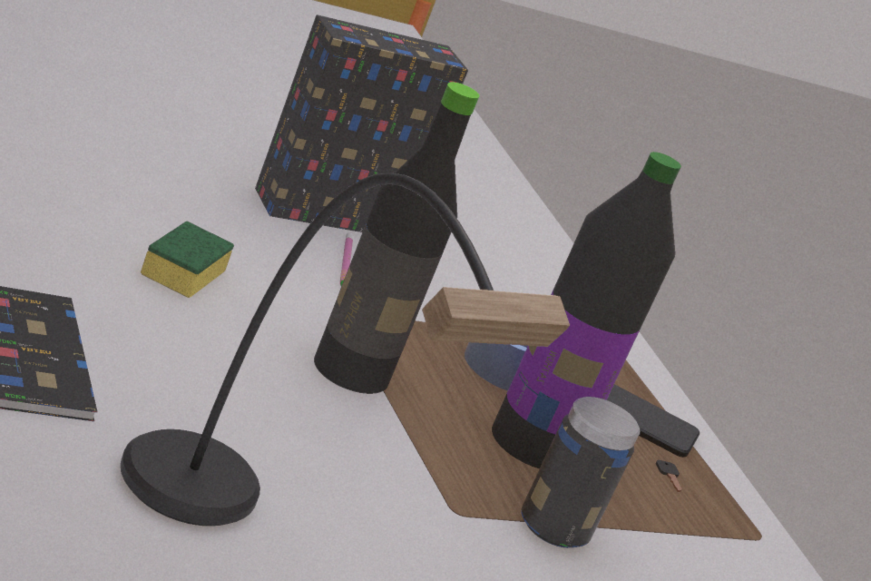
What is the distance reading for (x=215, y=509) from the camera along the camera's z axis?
1331 mm

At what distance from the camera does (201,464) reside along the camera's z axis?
1.377 metres

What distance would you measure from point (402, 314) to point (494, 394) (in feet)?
0.576

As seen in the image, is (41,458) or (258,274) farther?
(258,274)

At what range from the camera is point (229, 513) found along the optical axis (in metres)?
1.338

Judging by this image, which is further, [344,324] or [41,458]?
[344,324]

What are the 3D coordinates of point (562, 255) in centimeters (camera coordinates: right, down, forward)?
(15.4, -4.3, 208.9)

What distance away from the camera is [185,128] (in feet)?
6.594

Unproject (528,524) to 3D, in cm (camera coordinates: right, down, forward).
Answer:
(8.1, 20.4, 149.8)

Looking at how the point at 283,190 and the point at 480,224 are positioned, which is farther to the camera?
the point at 480,224

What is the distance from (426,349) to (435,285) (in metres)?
0.160

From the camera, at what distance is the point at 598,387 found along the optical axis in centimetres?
157.4

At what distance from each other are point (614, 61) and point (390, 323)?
16.326ft

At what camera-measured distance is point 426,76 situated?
185.4 cm

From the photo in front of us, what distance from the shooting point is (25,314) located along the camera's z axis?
149.6 cm

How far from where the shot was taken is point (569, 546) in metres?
1.492

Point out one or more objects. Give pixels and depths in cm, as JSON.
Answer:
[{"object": "box", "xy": [352, 118], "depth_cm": 185.0}, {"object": "bottle", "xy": [596, 310], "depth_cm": 153.4}]

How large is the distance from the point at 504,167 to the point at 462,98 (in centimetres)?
78.4
